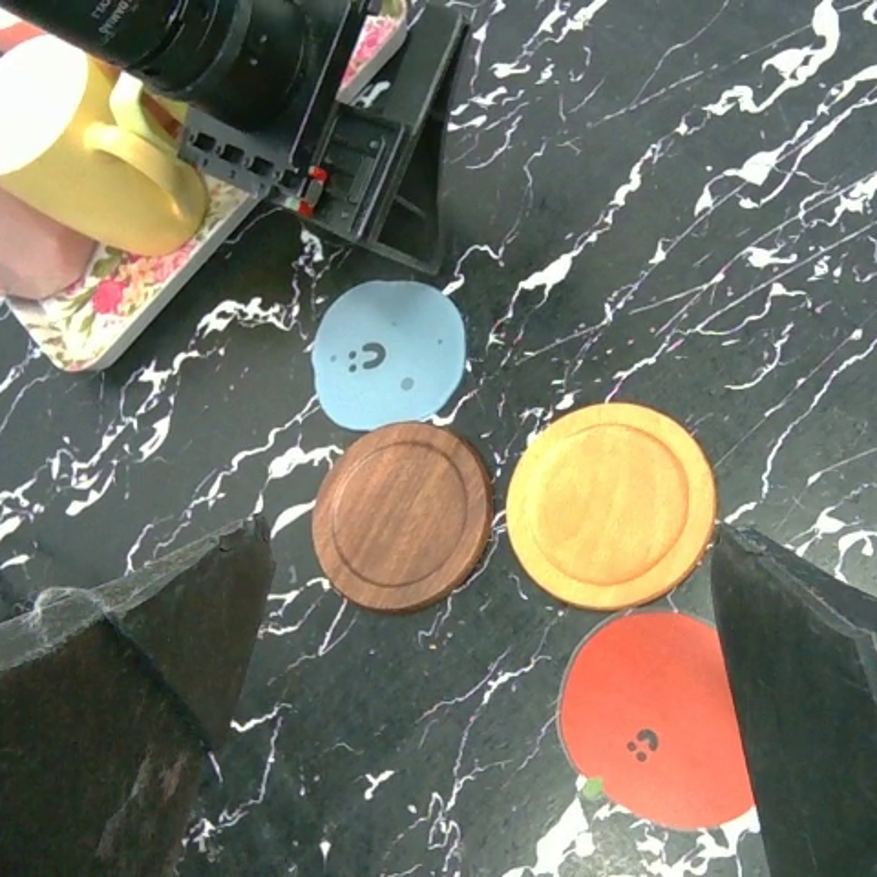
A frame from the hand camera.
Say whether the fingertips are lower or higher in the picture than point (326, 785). higher
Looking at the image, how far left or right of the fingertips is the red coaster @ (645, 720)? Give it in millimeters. 55 mm to the right
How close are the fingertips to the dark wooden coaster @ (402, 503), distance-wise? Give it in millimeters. about 223 mm
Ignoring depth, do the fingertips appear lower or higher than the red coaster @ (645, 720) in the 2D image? higher
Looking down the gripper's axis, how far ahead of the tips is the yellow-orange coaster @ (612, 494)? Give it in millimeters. about 118 mm
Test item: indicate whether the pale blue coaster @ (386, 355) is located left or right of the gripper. left
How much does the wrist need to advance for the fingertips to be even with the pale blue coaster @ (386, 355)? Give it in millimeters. about 212 mm
